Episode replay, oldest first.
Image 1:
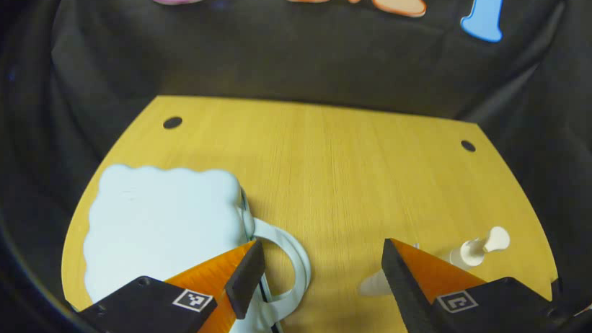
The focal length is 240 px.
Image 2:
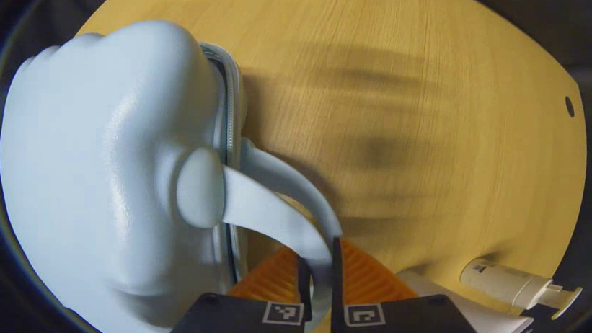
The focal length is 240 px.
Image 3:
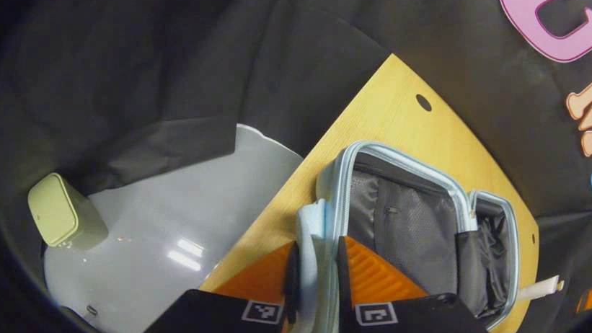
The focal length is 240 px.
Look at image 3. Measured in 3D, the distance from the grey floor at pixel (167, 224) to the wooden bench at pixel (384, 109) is 81.5 cm.
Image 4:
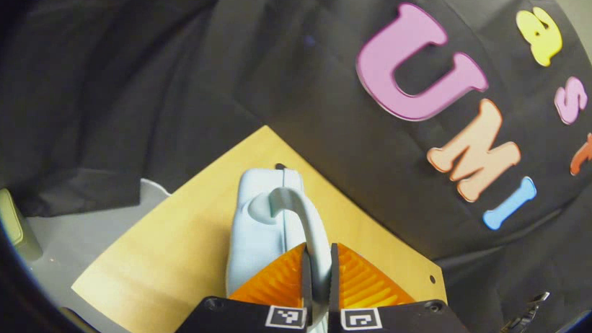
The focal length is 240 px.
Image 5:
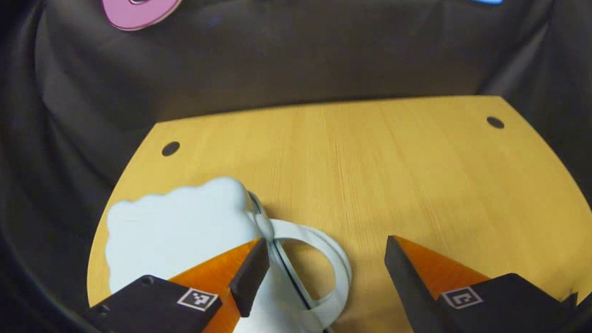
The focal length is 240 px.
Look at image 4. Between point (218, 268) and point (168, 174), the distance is 74.3 cm.
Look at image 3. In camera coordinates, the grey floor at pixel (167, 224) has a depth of 73.6 cm.
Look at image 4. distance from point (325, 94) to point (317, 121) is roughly 9.5 cm
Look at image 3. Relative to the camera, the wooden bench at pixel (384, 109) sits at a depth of 38.5 cm.
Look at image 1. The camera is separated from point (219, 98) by 67.7 cm.
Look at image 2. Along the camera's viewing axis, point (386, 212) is 22.0 cm out.
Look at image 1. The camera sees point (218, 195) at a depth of 23.0 cm.
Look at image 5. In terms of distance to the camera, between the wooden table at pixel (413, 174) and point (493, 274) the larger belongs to the wooden table at pixel (413, 174).
